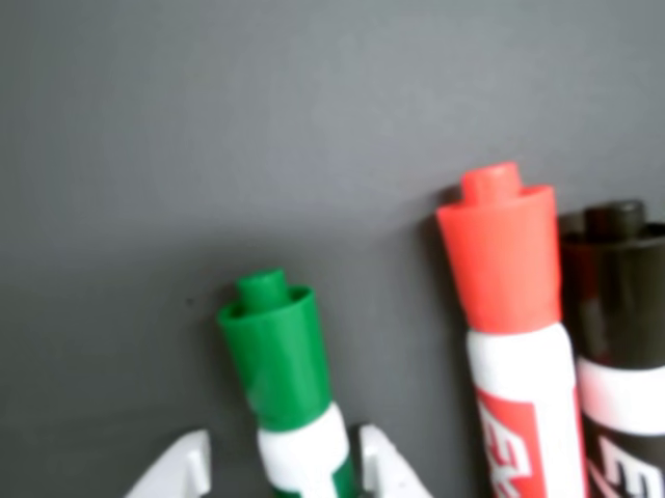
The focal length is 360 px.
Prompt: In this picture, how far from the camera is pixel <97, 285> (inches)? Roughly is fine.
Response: Looks like 3in.

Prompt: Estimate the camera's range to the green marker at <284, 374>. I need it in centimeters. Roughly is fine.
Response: I'd say 7cm.

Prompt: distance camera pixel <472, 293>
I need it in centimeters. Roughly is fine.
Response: 7cm.

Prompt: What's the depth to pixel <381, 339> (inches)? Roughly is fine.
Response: Somewhere near 3in.

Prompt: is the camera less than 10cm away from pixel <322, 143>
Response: Yep

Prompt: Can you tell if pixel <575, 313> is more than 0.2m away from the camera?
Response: Nope

